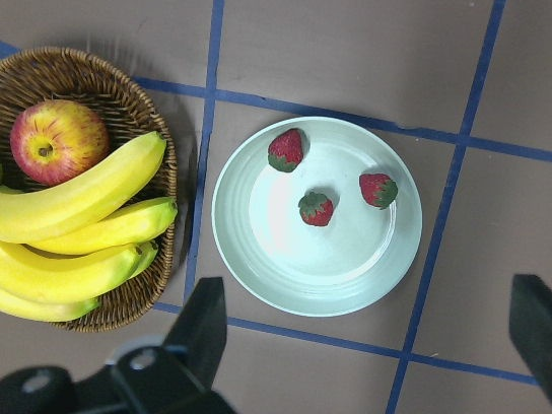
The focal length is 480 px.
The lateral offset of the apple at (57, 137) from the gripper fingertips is 24.4 centimeters to the left.
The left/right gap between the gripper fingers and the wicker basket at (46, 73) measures 27.7 centimeters to the left.
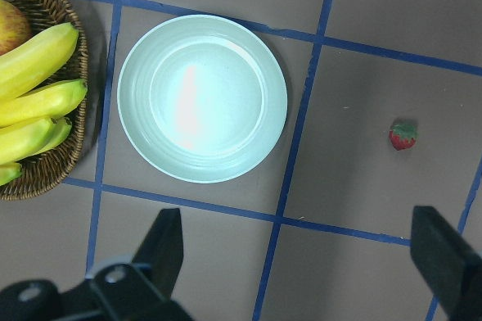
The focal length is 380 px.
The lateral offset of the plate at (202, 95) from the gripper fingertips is 9.7 centimeters to the left.
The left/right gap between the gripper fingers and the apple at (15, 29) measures 28.0 centimeters to the left.
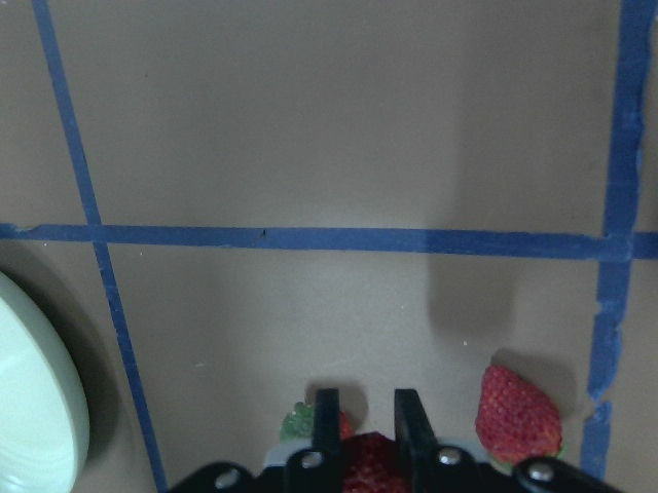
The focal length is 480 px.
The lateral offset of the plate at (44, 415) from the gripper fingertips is 20.2 centimeters to the left.
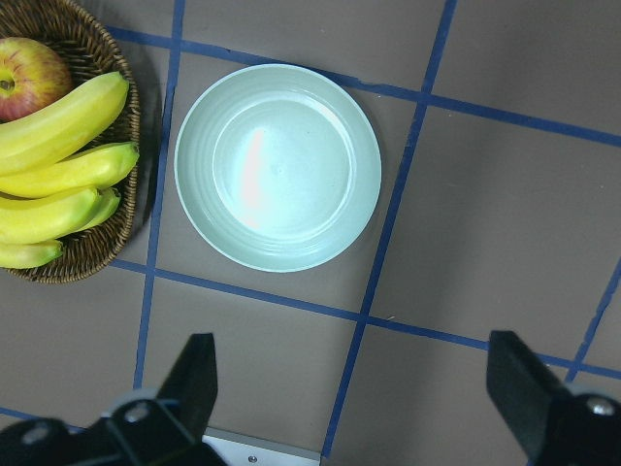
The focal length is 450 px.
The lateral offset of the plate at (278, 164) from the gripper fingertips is 5.7 centimeters to the left.
